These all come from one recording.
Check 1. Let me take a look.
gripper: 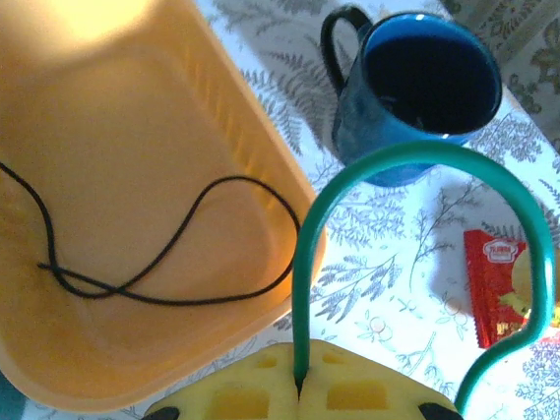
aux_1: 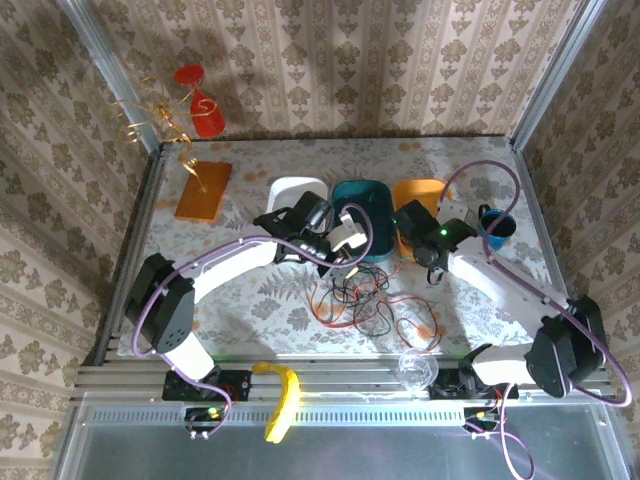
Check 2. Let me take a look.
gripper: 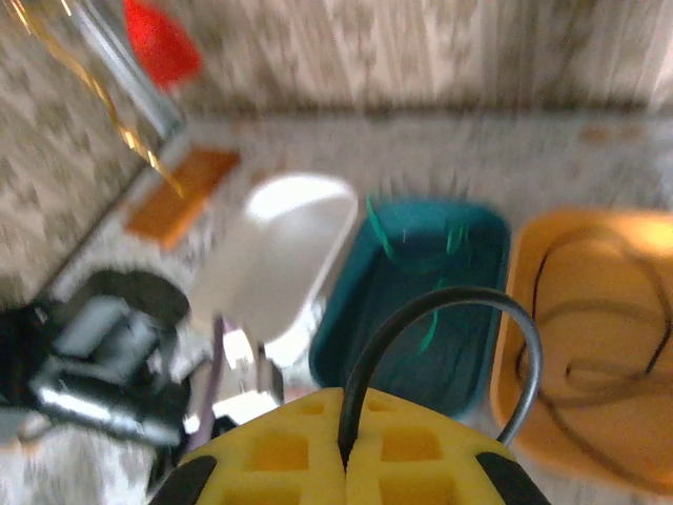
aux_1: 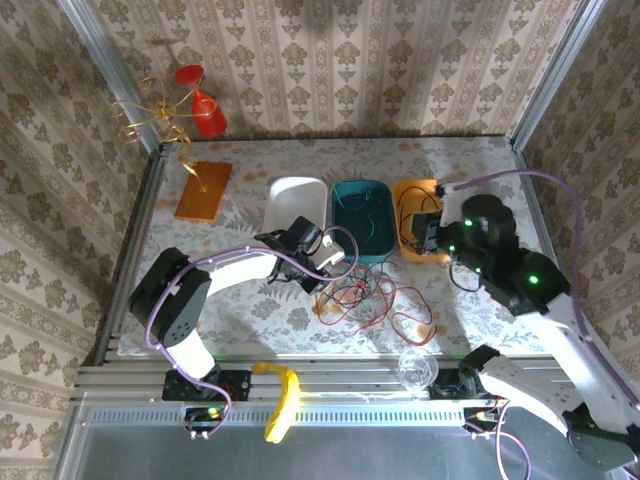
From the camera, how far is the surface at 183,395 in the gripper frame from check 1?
Around 6.8 centimeters
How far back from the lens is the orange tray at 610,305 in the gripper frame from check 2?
Around 40.0 centimeters
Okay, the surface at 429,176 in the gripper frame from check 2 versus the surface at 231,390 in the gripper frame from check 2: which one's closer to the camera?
The surface at 231,390 in the gripper frame from check 2
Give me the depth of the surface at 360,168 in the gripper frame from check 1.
Around 6.3 centimeters
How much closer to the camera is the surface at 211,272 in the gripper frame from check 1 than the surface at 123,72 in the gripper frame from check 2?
56.5 centimeters
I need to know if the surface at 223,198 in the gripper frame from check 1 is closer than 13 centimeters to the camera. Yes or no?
No
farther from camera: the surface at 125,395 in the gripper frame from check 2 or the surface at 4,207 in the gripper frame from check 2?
The surface at 4,207 in the gripper frame from check 2
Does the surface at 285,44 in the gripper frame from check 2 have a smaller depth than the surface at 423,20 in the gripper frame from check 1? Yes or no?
No
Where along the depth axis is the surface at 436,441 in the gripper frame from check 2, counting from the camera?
Around 6.9 centimeters
